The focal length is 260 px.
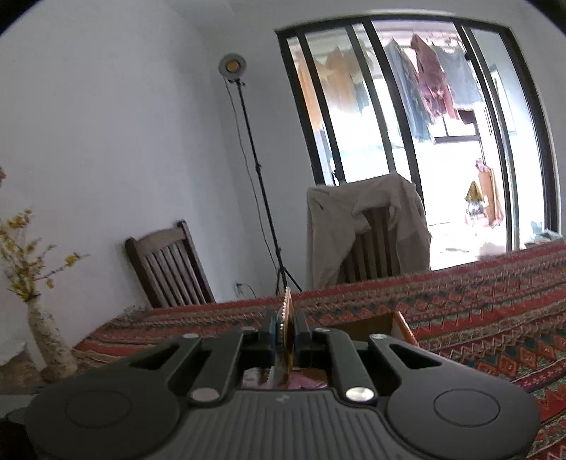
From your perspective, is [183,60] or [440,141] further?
[440,141]

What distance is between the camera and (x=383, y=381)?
0.067 metres

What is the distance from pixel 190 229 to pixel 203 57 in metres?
1.473

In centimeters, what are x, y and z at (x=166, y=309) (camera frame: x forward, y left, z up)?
(70.0, 33.9, -15.7)

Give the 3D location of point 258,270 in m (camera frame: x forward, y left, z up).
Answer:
(1.968, 0.188, -0.108)

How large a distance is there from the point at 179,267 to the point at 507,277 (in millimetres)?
1122

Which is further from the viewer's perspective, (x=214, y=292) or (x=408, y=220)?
(x=214, y=292)

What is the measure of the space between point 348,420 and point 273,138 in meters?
1.910

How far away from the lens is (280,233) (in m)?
1.867

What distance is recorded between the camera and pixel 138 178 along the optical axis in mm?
914

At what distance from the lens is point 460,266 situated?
514 millimetres

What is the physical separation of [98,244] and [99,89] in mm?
617

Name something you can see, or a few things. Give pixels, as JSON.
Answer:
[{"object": "light stand", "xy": [262, 184]}]

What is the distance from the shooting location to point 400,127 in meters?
1.628

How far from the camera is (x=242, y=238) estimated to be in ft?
6.094

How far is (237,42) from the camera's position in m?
1.565

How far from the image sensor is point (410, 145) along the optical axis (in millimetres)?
1650

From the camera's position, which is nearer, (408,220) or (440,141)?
(408,220)
